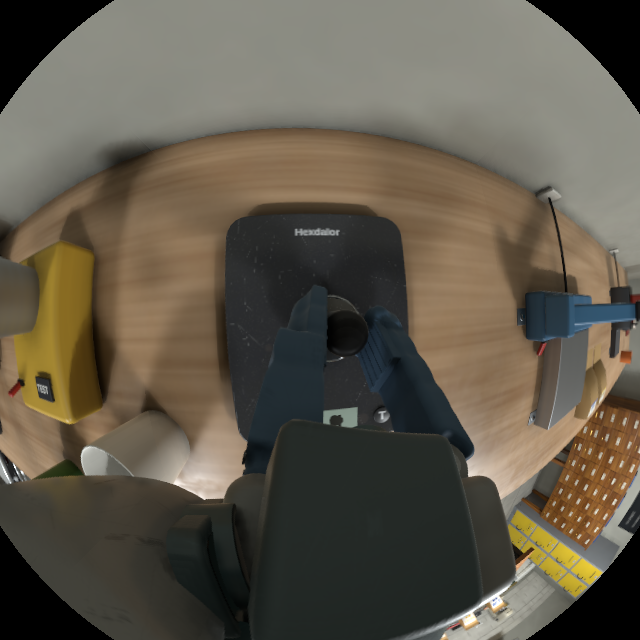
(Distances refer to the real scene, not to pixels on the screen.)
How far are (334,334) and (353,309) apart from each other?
64mm

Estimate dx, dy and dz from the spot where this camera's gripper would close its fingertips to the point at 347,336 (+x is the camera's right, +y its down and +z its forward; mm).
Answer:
(13, 15, -33)

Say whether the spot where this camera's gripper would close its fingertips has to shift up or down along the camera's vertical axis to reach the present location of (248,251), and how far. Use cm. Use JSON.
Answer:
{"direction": "up", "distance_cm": 5.4}

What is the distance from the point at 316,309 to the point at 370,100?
24.9cm

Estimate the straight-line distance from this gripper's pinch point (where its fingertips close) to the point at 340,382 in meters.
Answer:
0.08

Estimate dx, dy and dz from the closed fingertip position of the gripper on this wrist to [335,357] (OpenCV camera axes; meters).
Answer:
(0.011, 0.036, 0.025)

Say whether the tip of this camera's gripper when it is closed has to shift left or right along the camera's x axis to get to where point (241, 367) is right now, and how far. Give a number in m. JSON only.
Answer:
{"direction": "left", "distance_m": 0.070}

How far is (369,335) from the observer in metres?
0.13

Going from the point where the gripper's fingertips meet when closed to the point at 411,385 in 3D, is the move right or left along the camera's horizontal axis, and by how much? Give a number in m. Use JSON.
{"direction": "right", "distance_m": 0.041}

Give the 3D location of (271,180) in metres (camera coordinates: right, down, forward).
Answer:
(-0.052, -0.149, 0.210)

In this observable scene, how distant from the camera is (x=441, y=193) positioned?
0.774 feet

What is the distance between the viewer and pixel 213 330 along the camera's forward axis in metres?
0.20

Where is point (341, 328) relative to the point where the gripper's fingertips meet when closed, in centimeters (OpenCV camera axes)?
(1.0, 1.1, -3.3)

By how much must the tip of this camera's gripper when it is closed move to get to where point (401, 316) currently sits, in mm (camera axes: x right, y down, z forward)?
(76, 3, 58)

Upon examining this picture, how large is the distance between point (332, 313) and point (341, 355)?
23 millimetres

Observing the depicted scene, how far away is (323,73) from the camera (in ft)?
0.42

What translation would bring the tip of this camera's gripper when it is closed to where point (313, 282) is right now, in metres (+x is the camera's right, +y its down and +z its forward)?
(-0.007, -0.026, 0.048)

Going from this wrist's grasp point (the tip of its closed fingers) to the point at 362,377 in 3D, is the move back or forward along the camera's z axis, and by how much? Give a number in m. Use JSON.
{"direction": "forward", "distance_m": 0.054}

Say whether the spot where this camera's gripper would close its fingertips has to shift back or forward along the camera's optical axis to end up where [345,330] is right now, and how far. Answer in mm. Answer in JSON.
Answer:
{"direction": "back", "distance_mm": 33}

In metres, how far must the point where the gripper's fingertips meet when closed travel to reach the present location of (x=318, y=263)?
0.07
